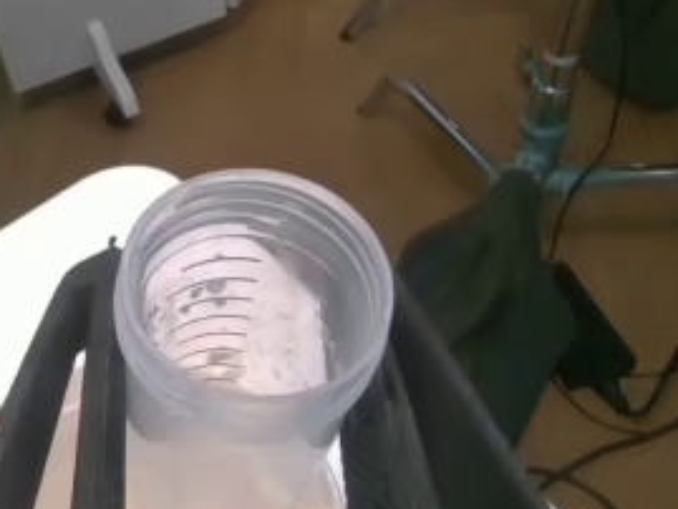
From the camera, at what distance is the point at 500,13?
149.1 cm

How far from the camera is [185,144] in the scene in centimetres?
129.0

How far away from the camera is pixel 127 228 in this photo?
29.0 centimetres

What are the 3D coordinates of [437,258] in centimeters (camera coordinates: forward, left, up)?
(96.4, -10.4, -0.6)

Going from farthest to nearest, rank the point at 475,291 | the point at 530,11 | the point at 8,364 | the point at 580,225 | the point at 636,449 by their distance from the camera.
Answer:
1. the point at 530,11
2. the point at 580,225
3. the point at 636,449
4. the point at 475,291
5. the point at 8,364

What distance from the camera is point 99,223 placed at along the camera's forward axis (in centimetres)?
29.0

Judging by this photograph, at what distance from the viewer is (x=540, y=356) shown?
0.986 meters

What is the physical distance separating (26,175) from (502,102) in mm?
750

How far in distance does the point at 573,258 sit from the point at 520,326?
0.228 meters

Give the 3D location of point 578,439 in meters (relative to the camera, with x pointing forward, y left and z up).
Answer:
(1.000, -0.267, -0.214)

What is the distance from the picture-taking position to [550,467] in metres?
0.979

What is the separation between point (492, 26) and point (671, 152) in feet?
1.228

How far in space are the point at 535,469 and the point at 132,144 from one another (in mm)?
757

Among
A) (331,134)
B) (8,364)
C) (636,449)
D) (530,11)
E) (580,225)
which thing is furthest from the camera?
(530,11)

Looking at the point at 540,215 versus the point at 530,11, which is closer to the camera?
the point at 540,215

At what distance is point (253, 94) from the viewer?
4.464ft

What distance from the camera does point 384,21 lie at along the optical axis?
1.478m

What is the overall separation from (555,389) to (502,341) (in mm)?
138

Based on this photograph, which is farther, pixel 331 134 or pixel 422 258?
pixel 331 134

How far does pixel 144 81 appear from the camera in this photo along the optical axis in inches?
54.25

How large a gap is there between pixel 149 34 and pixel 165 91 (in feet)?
0.346

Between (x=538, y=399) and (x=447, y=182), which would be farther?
(x=447, y=182)

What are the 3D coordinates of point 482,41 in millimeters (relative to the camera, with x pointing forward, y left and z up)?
(1449, -223, 345)
